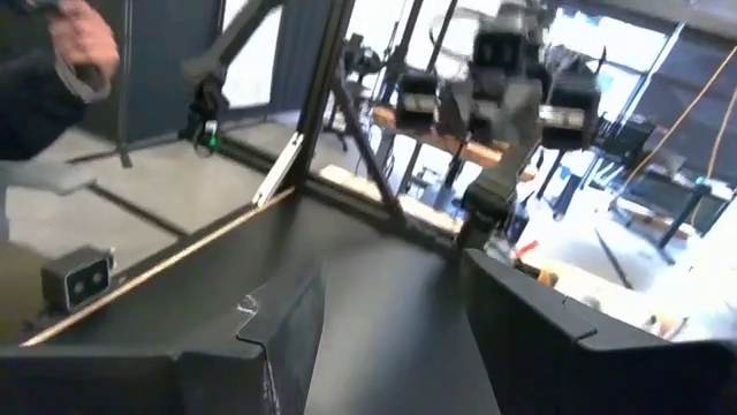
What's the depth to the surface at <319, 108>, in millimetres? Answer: 687 mm
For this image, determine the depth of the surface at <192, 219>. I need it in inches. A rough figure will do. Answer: 80 in
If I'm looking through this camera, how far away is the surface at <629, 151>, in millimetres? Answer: 3440 mm
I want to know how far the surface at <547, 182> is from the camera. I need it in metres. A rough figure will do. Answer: 4.03 m
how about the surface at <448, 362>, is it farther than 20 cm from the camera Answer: Yep
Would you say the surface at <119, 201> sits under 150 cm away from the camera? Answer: Nope
